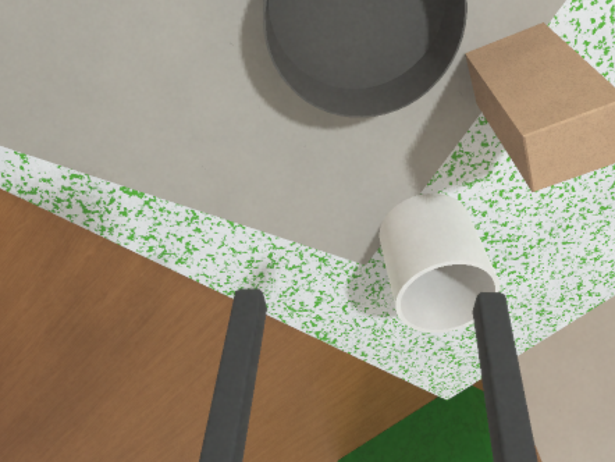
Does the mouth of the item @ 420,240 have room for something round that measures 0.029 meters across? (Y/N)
Y
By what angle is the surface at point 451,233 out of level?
about 90°
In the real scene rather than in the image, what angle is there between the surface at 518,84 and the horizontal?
about 90°
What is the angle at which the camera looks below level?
about 49°
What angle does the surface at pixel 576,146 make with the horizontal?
about 0°
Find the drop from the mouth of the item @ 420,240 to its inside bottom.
about 0.062 meters
